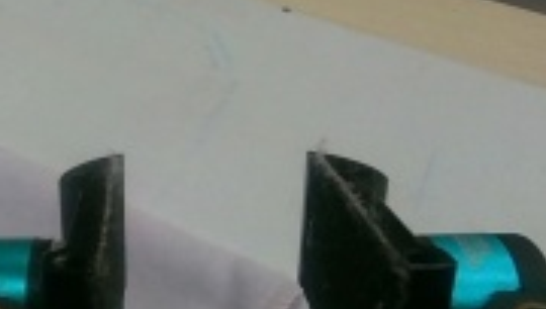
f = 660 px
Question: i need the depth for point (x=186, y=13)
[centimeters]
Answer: 26.3 cm

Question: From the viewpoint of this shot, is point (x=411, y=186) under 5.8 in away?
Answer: no

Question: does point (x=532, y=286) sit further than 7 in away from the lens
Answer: no

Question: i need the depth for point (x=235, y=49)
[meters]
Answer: 0.251 m

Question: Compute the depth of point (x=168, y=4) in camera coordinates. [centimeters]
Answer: 26.6 cm

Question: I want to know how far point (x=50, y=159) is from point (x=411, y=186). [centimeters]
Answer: 11.5 cm

